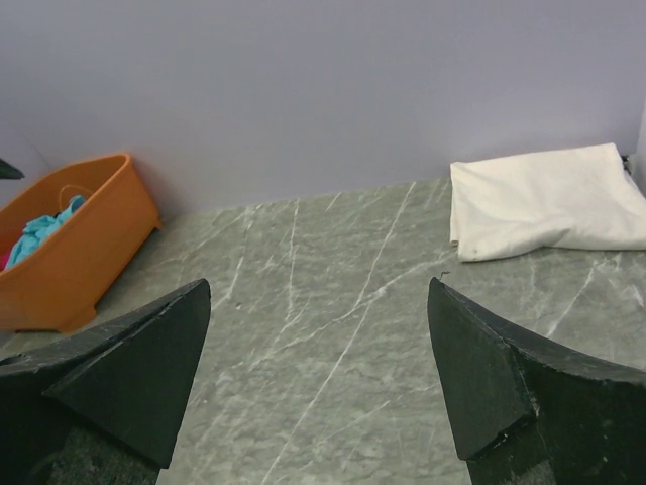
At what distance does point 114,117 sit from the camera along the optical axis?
0.801 metres

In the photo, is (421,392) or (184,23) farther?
(184,23)

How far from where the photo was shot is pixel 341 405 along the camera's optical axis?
463 mm

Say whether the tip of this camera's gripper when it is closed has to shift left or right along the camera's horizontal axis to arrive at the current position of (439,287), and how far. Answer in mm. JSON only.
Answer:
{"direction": "right", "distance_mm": 42}

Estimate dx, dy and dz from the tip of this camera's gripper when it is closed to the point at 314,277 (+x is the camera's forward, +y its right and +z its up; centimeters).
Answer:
(49.2, -2.2, -4.1)

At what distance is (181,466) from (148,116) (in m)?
0.631

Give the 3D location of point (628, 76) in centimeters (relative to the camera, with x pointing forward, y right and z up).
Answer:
(57.9, 43.9, 24.2)

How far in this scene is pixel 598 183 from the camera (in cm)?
57.8

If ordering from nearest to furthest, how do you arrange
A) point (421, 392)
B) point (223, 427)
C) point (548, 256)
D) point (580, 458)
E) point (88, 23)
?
point (580, 458)
point (421, 392)
point (223, 427)
point (548, 256)
point (88, 23)

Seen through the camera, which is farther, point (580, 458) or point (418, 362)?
point (418, 362)

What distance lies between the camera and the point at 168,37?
67.1 cm

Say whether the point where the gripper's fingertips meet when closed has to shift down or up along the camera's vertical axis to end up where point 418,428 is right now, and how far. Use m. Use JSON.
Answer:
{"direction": "down", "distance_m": 0.181}

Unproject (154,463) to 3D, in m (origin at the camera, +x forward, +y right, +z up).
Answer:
(0.104, -0.047, -0.059)

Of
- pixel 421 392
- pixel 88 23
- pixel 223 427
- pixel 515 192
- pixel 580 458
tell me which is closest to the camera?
pixel 580 458

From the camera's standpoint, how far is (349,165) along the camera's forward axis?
0.769 m

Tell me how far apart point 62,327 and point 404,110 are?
72.0cm

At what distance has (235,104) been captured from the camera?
2.392 ft

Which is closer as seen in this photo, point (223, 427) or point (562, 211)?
point (223, 427)

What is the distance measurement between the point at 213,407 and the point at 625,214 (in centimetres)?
59.3

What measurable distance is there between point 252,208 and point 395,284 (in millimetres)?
404

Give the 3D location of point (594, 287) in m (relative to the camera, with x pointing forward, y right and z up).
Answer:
(0.482, 0.323, -0.057)

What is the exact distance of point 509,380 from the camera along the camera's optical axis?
0.079 metres

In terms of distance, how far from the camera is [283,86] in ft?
2.262

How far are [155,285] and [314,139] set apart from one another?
0.409 m

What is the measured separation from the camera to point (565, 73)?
592 millimetres

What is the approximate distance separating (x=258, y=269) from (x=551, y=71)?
1.848 ft

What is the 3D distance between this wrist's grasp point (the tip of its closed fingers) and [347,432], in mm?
348
